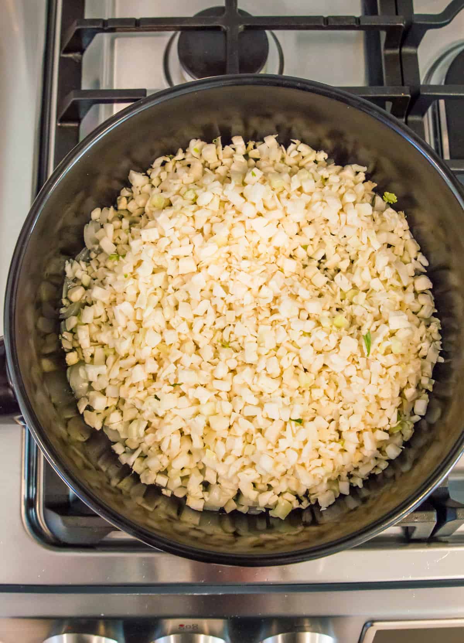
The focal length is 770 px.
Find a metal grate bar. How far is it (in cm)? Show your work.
Position in the image: (226, 22)
Endpoints: (63, 34), (403, 22)
Apparent size = sqrt((403 - 63)**2 + (34 - 22)**2) = 340 px
Real size ~ 25.3 cm
Depth = focal length * real size / apparent size = 770 * 25.3 / 340 = 57.3 cm
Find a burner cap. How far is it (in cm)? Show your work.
Position in the image: (213, 49)
Endpoints: (177, 50), (268, 47)
Apparent size = sqrt((268 - 177)**2 + (50 - 47)**2) = 91 px
Real size ~ 7.2 cm
Depth = focal length * real size / apparent size = 770 * 7.2 / 91 = 60.9 cm
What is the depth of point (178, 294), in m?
0.577
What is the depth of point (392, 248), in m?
0.600
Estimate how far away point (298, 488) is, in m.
0.568
